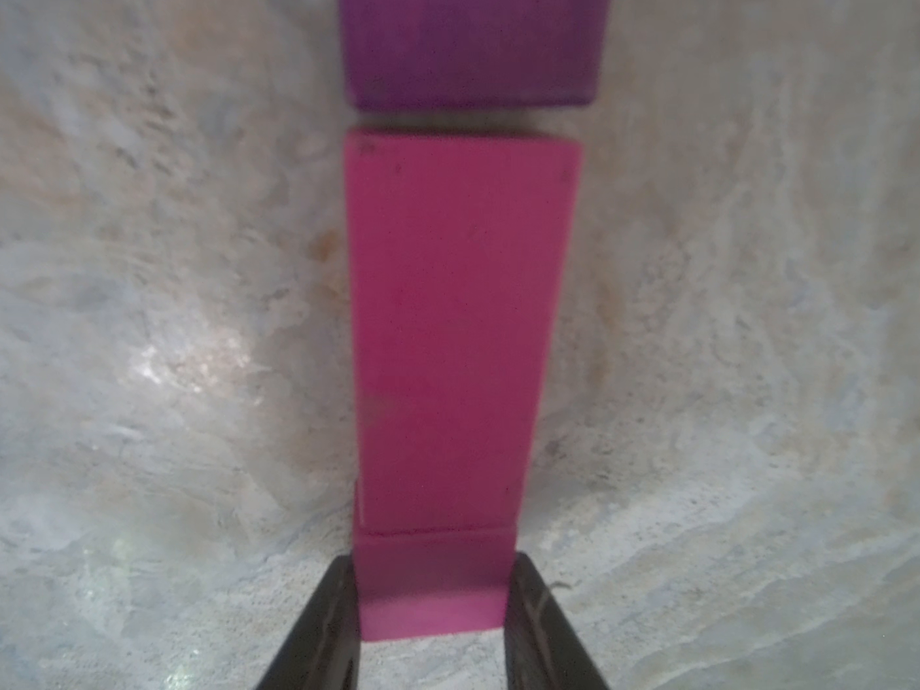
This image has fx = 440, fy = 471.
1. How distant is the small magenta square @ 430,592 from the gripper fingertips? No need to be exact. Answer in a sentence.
The distance separating the small magenta square @ 430,592 from the fingertips is 1 centimetre.
